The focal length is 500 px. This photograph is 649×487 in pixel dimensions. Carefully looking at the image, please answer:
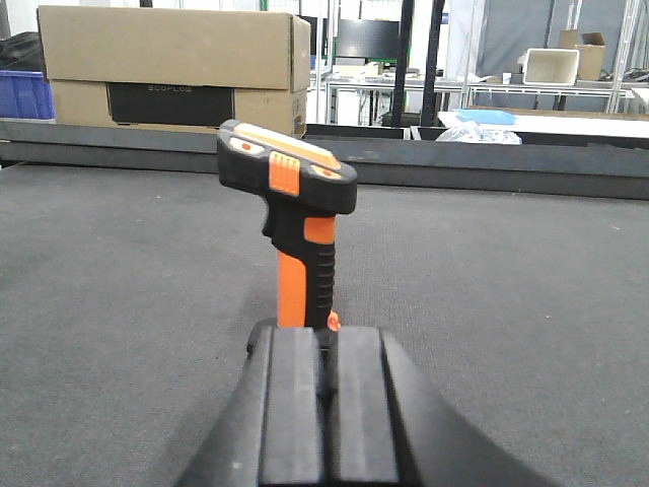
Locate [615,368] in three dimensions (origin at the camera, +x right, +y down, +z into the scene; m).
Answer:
(0.232, 0.112, 0.404)

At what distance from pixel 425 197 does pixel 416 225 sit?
0.505 ft

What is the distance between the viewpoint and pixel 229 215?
74.8 cm

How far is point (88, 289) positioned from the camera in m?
0.511

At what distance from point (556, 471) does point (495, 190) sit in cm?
66.8

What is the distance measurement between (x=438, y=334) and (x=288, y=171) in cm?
21.6

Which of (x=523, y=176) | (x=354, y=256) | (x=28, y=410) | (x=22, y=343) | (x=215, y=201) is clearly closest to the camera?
(x=28, y=410)

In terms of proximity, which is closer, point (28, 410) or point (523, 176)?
point (28, 410)

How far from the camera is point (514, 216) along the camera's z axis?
2.536ft

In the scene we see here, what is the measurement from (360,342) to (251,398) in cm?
2.7

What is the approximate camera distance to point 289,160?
13.21 inches

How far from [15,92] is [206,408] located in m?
1.705

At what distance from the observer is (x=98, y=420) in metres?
0.336

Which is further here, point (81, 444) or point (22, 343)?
point (22, 343)

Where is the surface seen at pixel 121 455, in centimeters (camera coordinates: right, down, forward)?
(-12.4, 13.9, 30.9)

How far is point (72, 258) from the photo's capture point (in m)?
0.584

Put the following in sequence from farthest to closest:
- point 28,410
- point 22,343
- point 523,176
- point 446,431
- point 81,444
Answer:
point 523,176 → point 22,343 → point 28,410 → point 81,444 → point 446,431

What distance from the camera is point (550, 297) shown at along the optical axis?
52.0 centimetres

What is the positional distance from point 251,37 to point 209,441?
929mm

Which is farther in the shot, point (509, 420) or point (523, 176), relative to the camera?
point (523, 176)

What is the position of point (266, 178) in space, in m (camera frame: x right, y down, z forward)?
(-0.039, -0.033, 0.335)

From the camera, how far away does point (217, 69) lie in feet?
3.093

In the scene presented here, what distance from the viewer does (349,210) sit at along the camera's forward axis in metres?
0.349
